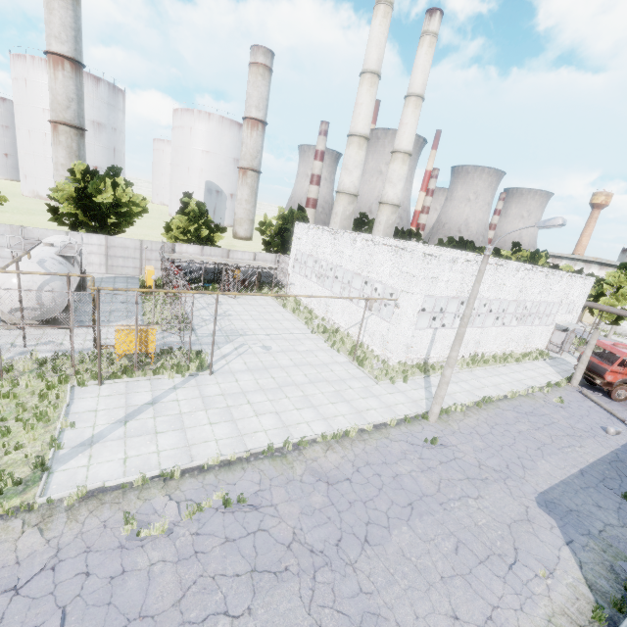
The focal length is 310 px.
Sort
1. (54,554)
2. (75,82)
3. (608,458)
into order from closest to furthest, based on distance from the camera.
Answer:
(54,554)
(608,458)
(75,82)

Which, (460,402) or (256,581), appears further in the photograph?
(460,402)

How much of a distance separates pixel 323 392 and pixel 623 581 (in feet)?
39.9

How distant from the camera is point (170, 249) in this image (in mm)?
32438

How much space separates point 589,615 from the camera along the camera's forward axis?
8.41 meters

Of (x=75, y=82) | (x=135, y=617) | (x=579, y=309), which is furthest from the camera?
(x=75, y=82)

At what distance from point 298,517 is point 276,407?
569cm

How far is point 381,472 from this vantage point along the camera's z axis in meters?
12.0

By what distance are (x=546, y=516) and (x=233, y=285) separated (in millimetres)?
28163

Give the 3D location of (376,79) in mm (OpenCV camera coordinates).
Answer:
(6872, -25410, 34094)

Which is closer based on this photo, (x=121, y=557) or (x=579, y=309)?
(x=121, y=557)

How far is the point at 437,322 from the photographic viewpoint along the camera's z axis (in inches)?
1342

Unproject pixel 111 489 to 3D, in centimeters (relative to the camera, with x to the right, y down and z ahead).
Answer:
(-609, 529, 943)

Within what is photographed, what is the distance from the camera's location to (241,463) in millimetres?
11234

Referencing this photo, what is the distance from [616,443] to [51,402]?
27781mm

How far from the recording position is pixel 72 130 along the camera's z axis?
59.2m

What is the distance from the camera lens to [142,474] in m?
9.93

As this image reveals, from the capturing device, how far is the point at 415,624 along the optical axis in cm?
753

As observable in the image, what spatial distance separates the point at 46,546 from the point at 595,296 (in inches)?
1941

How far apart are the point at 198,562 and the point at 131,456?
453cm

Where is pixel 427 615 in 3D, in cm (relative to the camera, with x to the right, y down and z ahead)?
(282, 747, 775)

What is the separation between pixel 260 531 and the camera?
9.01 metres

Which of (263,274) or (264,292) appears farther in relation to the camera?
(263,274)
